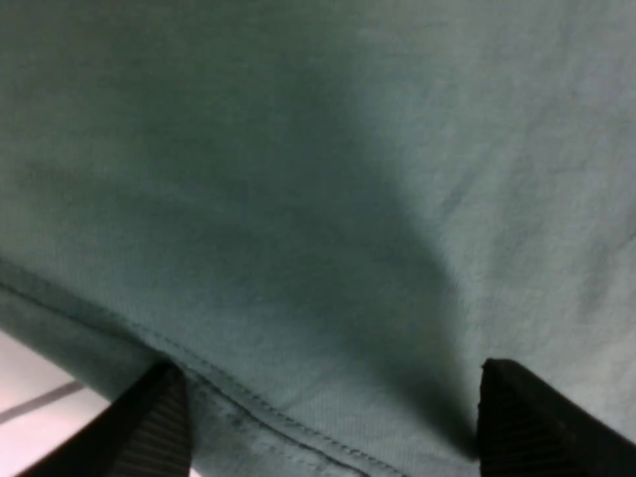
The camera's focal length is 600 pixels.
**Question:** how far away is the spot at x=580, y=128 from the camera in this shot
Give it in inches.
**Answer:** 5.1

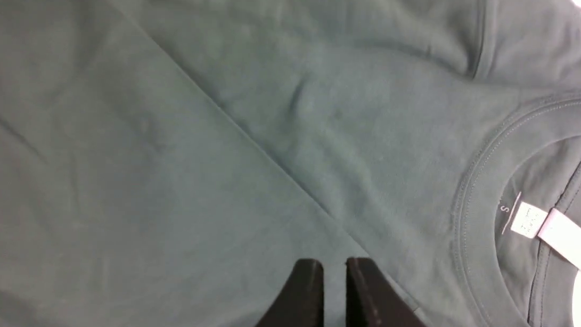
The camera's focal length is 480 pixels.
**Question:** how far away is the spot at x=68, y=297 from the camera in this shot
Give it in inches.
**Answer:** 11.4

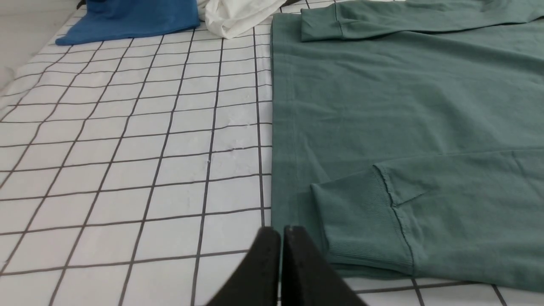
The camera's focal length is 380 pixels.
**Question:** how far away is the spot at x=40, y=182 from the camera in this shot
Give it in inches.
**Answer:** 13.2

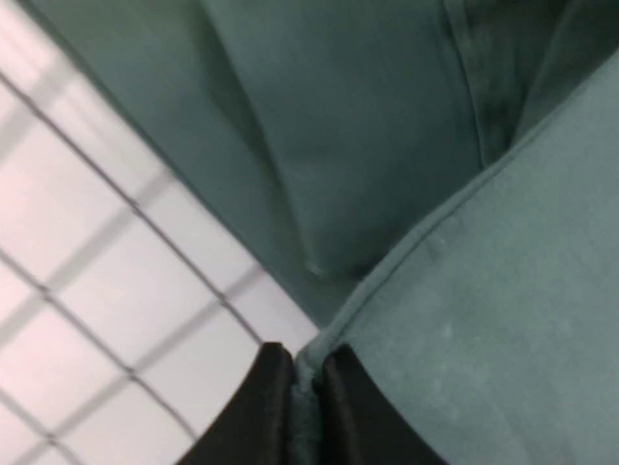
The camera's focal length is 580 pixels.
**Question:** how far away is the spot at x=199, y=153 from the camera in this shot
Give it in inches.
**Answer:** 7.2

